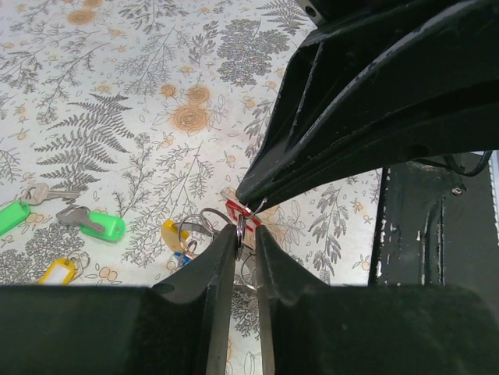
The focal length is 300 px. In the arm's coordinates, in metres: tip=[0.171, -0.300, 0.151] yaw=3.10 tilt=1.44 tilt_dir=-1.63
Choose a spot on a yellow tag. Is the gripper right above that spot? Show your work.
Yellow tag: pixel (59, 273)
Going straight down, the gripper lands at: (234, 296)
Error right in the image ≈ -0.151 m
Error up in the image ≈ 0.016 m
Image right, in the arm's axes = (cos(yaw), sin(yaw)) = (cos(3.10), sin(3.10)) = (-0.999, 0.042)
Image up, in the arm's axes = (-sin(yaw), cos(yaw)) = (-0.042, -0.999)
Move = error right · image right + error up · image up = -0.151 · (-0.999, 0.042) + 0.016 · (-0.042, -0.999) = (0.150, -0.022) m
New position = tip + move = (0.171, -0.300) + (0.150, -0.022) = (0.321, -0.322) m
Distance to move = √(0.150² + (-0.022)²) = 0.152 m
Lined up (within 0.02 m)? 0.152 ≥ 0.02, so no
